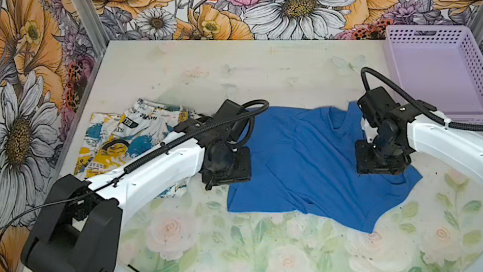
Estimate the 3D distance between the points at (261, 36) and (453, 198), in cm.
71.7
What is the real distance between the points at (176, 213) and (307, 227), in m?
0.30
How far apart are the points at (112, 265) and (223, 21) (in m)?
0.85
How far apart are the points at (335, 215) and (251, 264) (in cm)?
21.4
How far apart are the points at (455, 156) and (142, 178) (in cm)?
44.4
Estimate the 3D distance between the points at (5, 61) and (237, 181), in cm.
55.3
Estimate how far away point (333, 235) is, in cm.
86.3
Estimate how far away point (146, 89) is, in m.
1.13
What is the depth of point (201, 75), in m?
1.16
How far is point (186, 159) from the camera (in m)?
0.58
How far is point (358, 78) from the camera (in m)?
1.16
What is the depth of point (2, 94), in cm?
81.2
